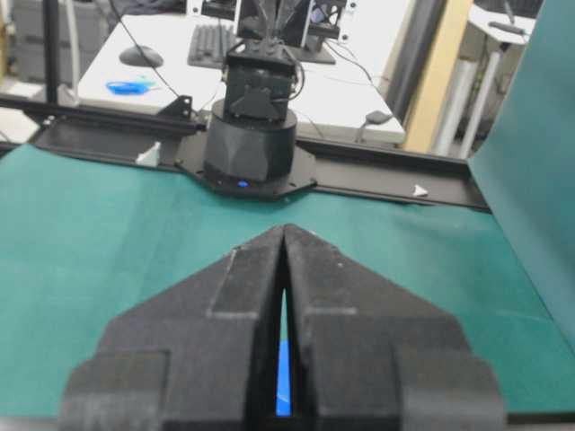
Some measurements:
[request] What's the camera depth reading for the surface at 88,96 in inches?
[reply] Depth: 41.8 inches.
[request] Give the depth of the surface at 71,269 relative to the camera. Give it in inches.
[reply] The surface at 71,269 sits about 22.7 inches away.
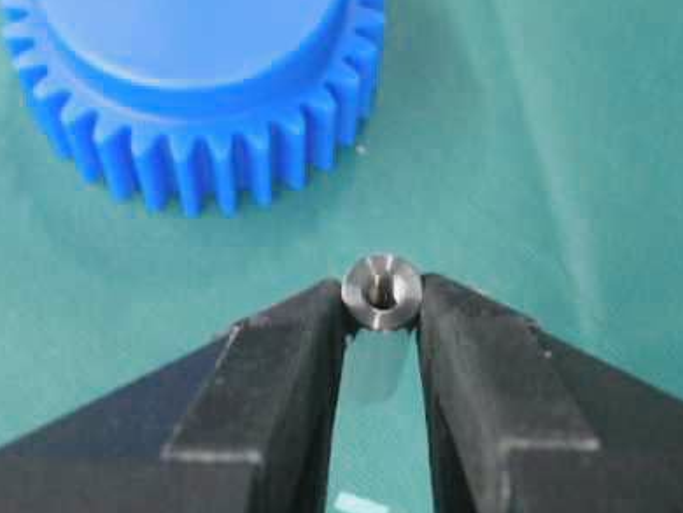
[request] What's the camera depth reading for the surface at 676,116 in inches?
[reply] Depth: 10.3 inches.
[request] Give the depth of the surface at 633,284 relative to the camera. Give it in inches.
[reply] The surface at 633,284 sits about 9.7 inches away.
